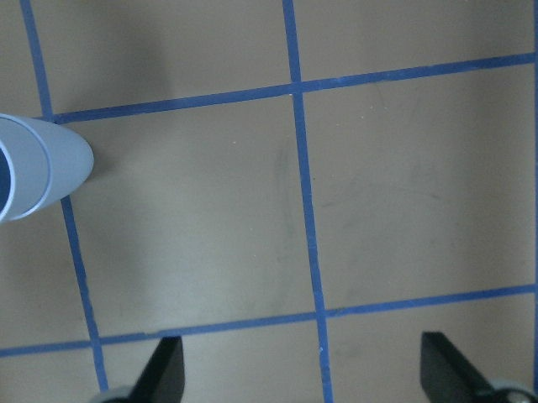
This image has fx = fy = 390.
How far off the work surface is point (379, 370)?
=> 0.0 centimetres.
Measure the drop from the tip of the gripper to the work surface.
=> 24.3 centimetres.
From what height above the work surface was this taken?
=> 38.9 centimetres.
